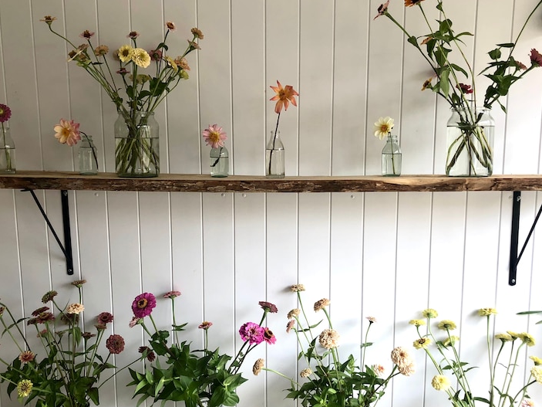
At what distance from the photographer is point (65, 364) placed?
1.23 meters

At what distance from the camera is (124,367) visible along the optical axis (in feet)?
4.25

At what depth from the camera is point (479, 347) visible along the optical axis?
1242 mm

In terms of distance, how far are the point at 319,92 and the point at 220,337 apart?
0.79m

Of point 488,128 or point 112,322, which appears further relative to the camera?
point 112,322

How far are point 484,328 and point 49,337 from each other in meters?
1.31

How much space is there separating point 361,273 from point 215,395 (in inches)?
20.9

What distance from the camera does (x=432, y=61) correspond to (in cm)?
115

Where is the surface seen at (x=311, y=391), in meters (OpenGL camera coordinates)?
(0.12, -0.55, -1.23)

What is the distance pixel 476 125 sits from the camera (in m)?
1.05

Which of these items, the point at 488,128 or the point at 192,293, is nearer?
the point at 488,128

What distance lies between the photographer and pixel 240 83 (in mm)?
1191

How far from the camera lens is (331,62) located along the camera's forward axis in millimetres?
1172

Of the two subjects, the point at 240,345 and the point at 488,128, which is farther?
the point at 240,345

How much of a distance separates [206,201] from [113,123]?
1.16 ft

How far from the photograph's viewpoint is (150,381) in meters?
1.15

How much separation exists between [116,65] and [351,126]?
2.31ft

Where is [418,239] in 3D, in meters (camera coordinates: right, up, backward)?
(0.44, -0.11, -1.22)

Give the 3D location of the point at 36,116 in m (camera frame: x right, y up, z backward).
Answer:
(-0.69, 0.26, -1.24)

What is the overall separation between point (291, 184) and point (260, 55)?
413 mm

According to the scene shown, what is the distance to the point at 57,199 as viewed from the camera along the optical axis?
4.14 ft
